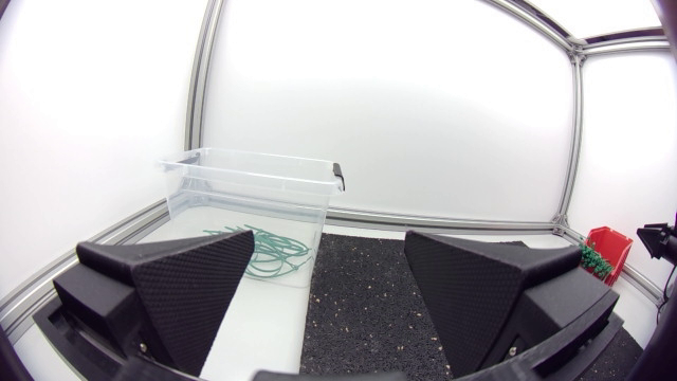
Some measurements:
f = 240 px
<question>Distance of point column 522, row 145 from the lens? In cm, please. Leave out the unit.</question>
<answer>59.7</answer>
<question>in the picture how much farther away point column 213, row 67 is than point column 159, row 224
In cm, please. Leave out the unit.</question>
<answer>14.6</answer>
<question>In terms of distance to the camera, which is greater: point column 409, row 329 or point column 153, row 89?</question>
<answer>point column 153, row 89</answer>
<question>camera to point column 476, row 94 distance pls
In cm, please. Leave out the unit.</question>
<answer>57.3</answer>
<question>How far into the scene is point column 316, row 156, counting from the camera? In cm, please. Leave out the unit.</question>
<answer>61.8</answer>
